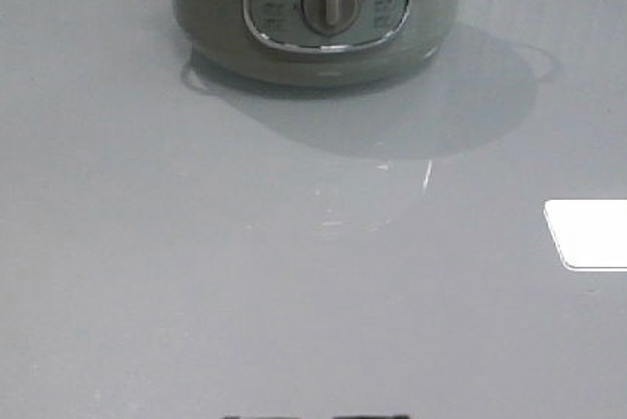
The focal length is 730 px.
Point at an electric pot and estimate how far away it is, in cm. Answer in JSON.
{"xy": [306, 9], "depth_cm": 52.7}
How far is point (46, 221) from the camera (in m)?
0.48
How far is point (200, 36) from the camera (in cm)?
59.1
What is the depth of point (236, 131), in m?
0.56
